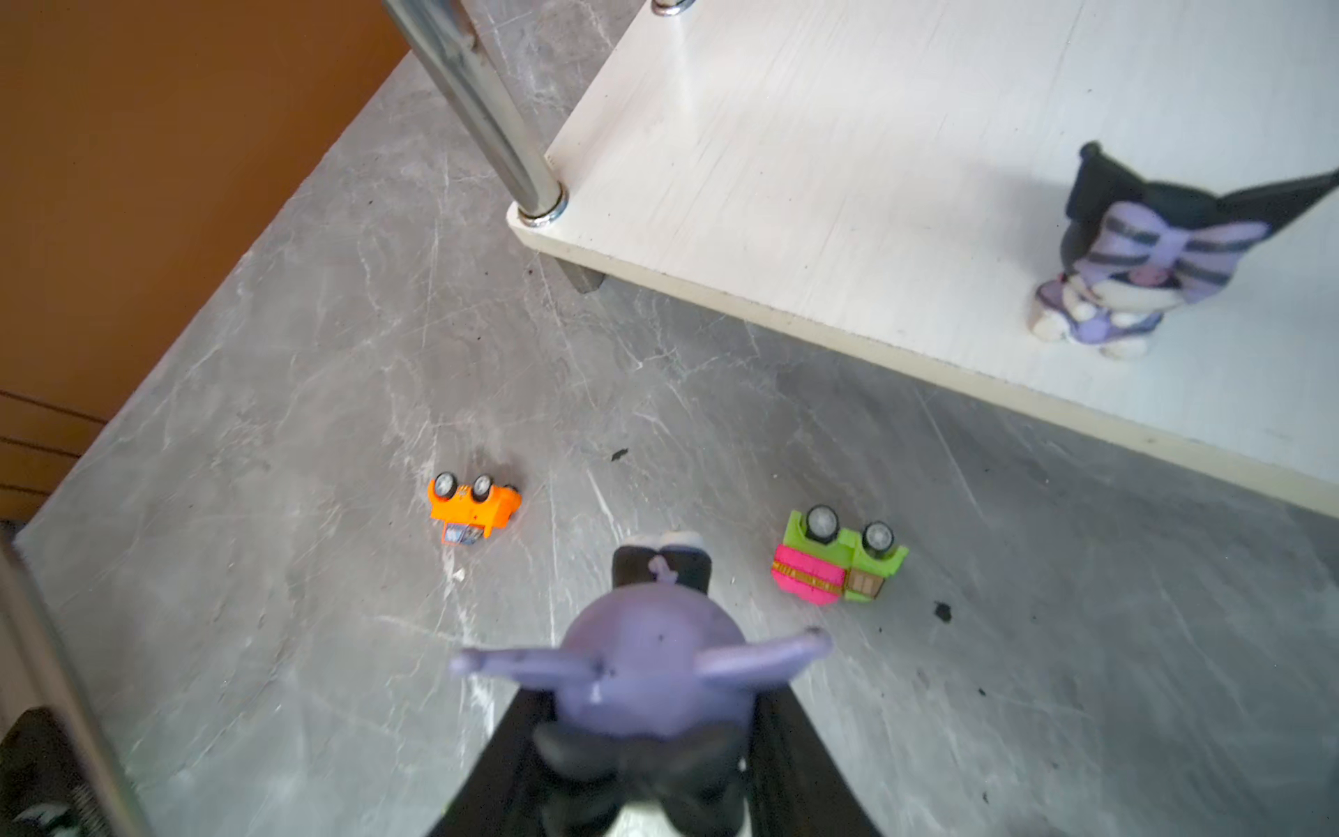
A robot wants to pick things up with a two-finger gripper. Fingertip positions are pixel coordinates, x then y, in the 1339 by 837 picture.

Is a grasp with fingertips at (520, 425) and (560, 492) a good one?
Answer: No

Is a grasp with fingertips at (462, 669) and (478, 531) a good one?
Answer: No

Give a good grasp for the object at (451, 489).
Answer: [[468, 567], [493, 465]]

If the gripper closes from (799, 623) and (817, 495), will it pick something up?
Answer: Yes

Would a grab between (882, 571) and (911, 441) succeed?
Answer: No

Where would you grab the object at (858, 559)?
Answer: [[823, 636], [845, 497]]

